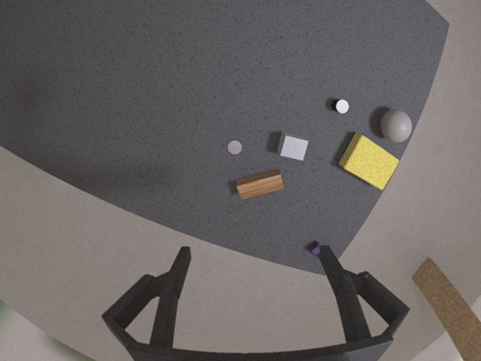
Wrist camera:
Say how far the tool tip is from the block seen at (292, 146). [cm]
Answer:
Around 22.3 cm
Is it the ball seen at (396, 125) or the coin seen at (234, 147) that's closer to the gripper fingers?
Answer:
The coin
Compared with the jaws, is the block seen at (259, 184) on the left or the right?
Answer:
Right
Give me the range from the camera to the sponge seen at (367, 161). [cm]
Answer:
Around 35.8 cm
To grab the bolt seen at (314, 248), do I steer left or right?
Answer:
Right
In this image, is the cylinder seen at (340, 105) less than 36 cm from the tips of the fingers?
Answer:
Yes
How far is the fingertip position from pixel (158, 71), in cm?
Answer:
Around 32.9 cm
Q: lateral offset of the sponge seen at (367, 161) from the end effector's fingertips. [cm]
Answer:
20.5 cm right
